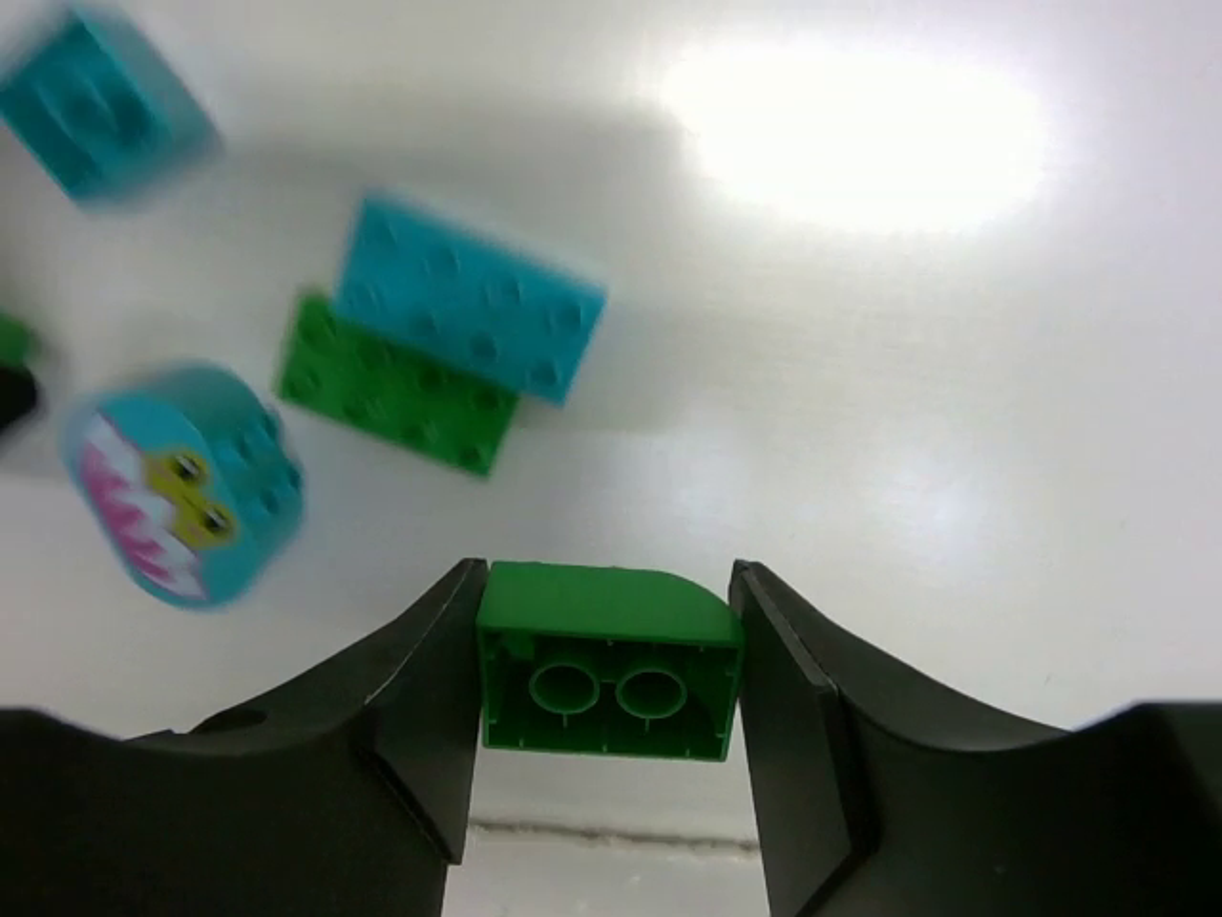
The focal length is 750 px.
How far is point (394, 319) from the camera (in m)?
0.186
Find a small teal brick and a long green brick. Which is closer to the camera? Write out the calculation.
Small teal brick: pixel (426, 285), depth ≈ 18.3 cm
Long green brick: pixel (604, 660), depth ≈ 12.8 cm
Depths: 12.8 < 18.3
Answer: long green brick
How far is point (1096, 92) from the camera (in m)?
0.183
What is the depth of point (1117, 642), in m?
0.240
